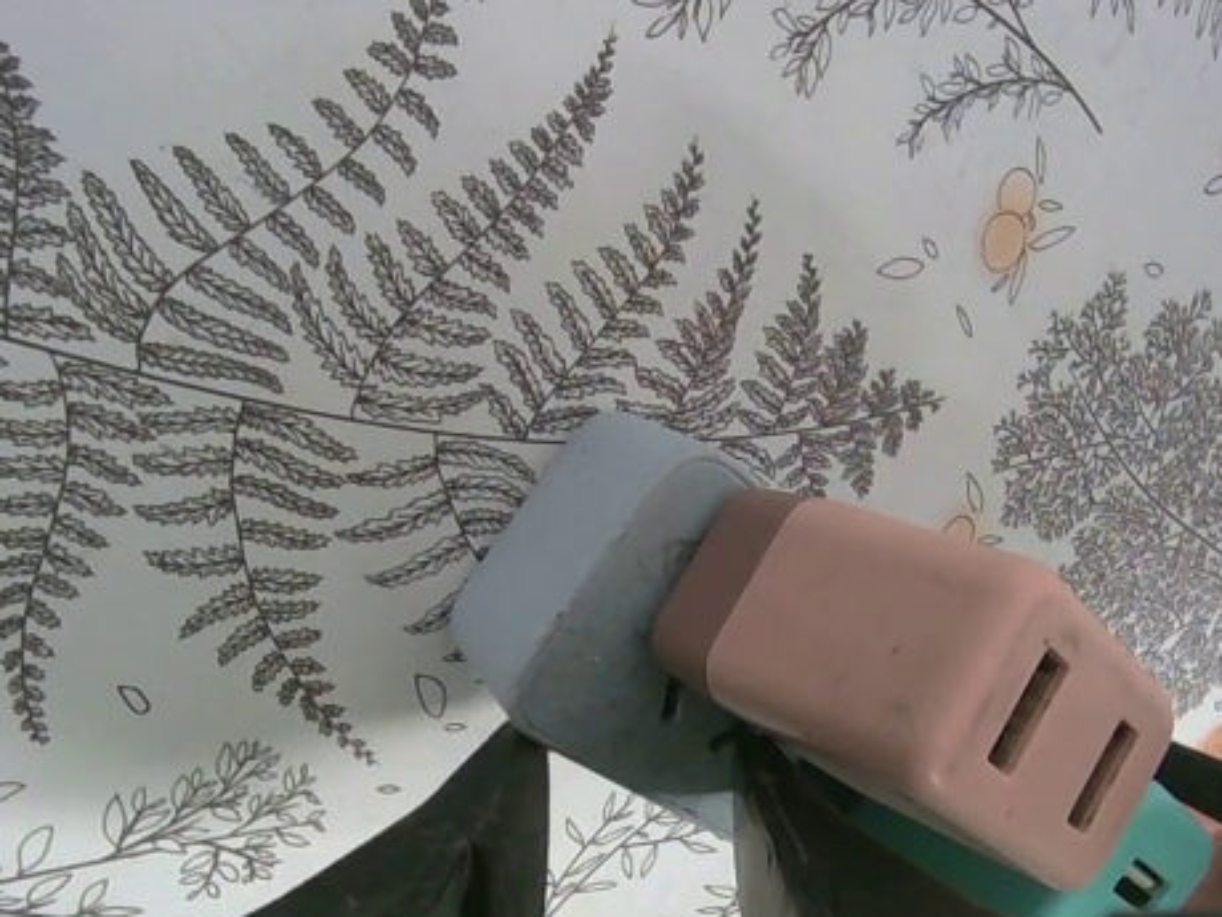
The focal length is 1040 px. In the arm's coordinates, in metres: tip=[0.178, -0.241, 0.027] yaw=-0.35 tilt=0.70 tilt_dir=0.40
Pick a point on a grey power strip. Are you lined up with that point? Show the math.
Grey power strip: pixel (585, 588)
Going straight down, the gripper lands at: (636, 747)
Offset right in the image ≈ -0.013 m
Offset up in the image ≈ 0.030 m
Image right, in the arm's axes = (cos(yaw), sin(yaw)) = (cos(-0.35), sin(-0.35)) = (0.939, -0.343)
Image up, in the arm's axes = (-sin(yaw), cos(yaw)) = (0.343, 0.939)
Move = offset right × image right + offset up × image up = -0.013 × (0.939, -0.343) + 0.030 × (0.343, 0.939) = (-0.002, 0.033) m
Goal = tip + move = (0.178, -0.241) + (-0.002, 0.033) = (0.176, -0.208) m
Distance to move = √((-0.002)² + 0.033²) = 0.033 m
Lined up (within 0.02 m)? 0.033 ≥ 0.02, so no
